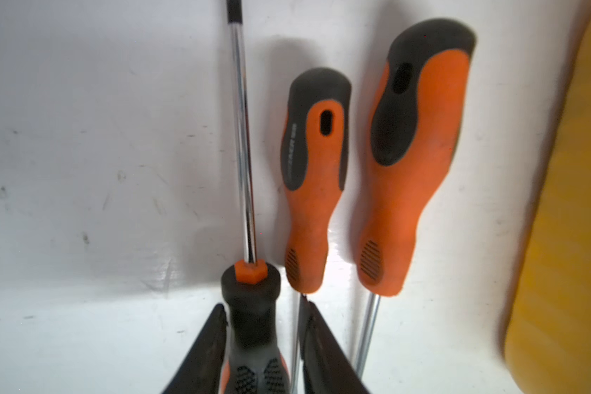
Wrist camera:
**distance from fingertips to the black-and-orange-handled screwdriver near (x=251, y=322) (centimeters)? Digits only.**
0.6

